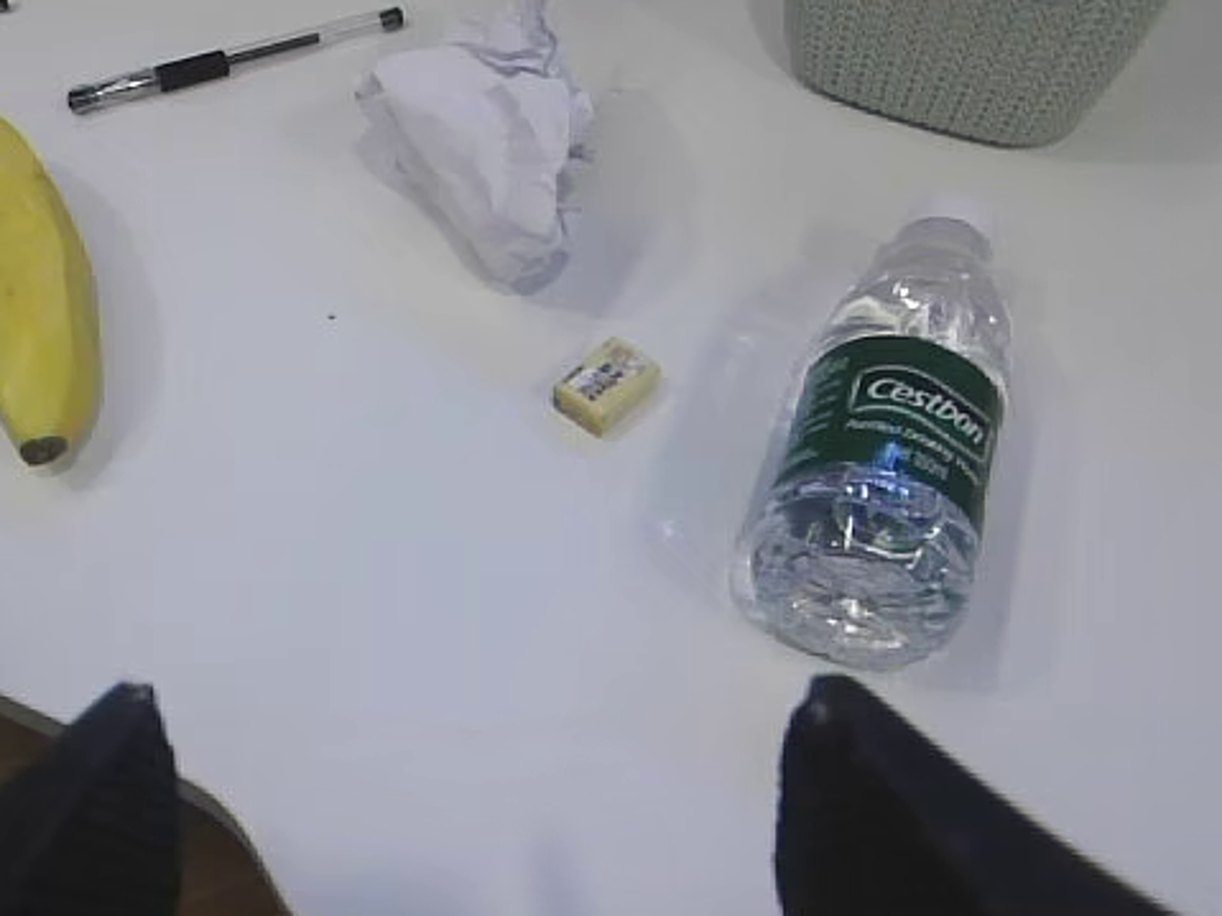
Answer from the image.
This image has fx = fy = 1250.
> Would rotating the camera to the left push the pale green plastic basket at (975, 14) further from the centre of view?
yes
> Suppose the arm on whichever side of the frame is closer handles the pale green plastic basket at (975, 14). Is that the left-side arm?
no
